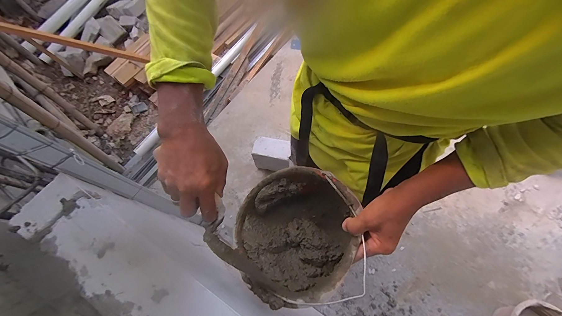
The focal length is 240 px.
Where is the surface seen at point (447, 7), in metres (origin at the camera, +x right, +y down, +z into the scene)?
(0.108, -0.097, 0.155)

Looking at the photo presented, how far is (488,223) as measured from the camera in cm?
121.7

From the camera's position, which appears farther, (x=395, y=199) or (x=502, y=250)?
(x=502, y=250)

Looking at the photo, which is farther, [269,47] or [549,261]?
[269,47]

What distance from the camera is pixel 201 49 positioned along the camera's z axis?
0.315m

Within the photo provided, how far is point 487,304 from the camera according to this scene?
3.519 ft

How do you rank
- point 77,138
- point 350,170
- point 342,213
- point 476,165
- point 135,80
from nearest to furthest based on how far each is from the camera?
point 476,165 → point 350,170 → point 342,213 → point 77,138 → point 135,80

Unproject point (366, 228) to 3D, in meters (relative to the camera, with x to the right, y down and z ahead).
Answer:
(0.127, 0.104, 0.356)

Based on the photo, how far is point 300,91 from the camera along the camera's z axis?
1.584 feet

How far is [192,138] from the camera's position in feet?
1.015

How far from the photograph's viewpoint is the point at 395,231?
34.1 centimetres

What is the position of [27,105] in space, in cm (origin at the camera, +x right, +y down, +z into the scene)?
(-109.4, -22.7, 103.7)

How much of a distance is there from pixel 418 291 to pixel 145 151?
6.703ft

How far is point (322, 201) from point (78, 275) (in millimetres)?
431

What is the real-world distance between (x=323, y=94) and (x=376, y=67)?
0.509ft

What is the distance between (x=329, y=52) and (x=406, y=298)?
1218 mm

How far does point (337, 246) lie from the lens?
0.471 m

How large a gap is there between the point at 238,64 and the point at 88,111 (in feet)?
4.972

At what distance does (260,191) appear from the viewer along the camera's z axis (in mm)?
506

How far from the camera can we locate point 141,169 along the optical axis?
1893 millimetres

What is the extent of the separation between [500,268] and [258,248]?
1310mm

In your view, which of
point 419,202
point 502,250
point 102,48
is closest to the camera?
point 419,202

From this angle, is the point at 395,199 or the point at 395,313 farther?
the point at 395,313
